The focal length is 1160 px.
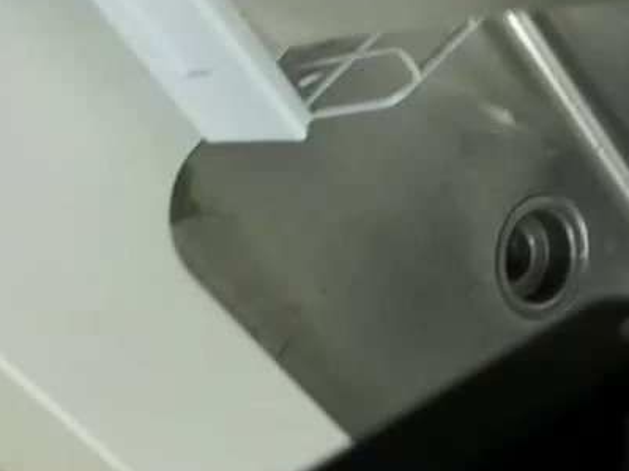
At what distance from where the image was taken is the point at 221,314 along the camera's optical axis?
72.0cm

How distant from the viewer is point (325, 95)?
63.6cm

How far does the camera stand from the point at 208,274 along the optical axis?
716 mm

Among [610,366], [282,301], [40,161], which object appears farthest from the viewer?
[282,301]

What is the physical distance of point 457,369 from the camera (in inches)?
40.89

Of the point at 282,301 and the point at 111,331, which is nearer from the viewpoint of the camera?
the point at 111,331

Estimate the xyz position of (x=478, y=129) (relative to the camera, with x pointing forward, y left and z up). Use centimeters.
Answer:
(104.0, -14.6, 9.4)

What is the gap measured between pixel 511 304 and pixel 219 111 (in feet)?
1.70

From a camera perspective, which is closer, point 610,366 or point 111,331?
point 610,366

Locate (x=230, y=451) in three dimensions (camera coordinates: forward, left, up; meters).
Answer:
(0.728, 0.045, -0.126)

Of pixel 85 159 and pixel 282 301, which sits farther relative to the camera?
pixel 282 301

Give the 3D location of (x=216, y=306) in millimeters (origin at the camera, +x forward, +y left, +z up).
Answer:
(719, 54, -41)

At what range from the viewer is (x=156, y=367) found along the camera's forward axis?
0.70 meters

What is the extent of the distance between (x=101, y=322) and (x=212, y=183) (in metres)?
0.18

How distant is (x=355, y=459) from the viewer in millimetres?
104

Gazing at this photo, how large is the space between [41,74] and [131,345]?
0.513 ft

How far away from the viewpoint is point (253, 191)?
3.023 feet

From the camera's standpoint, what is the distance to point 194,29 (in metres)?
0.57

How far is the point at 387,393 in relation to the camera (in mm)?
995

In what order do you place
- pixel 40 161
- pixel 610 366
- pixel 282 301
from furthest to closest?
pixel 282 301 → pixel 40 161 → pixel 610 366

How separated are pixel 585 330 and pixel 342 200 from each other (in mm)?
855

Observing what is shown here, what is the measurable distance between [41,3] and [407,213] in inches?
16.76
